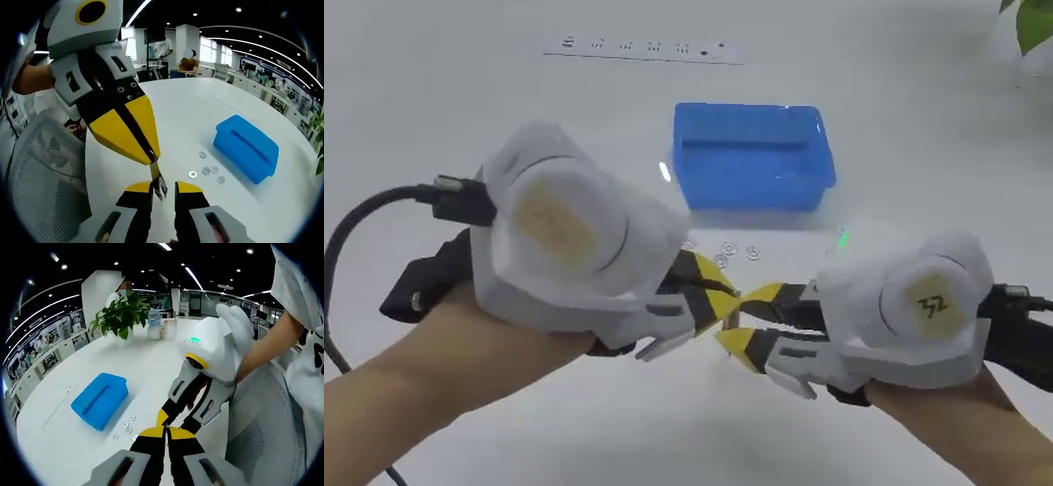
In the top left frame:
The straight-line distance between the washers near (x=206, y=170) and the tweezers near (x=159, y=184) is 128 millimetres.
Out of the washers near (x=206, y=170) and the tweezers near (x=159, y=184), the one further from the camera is the washers.
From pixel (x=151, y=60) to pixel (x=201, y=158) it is 1836 millimetres.
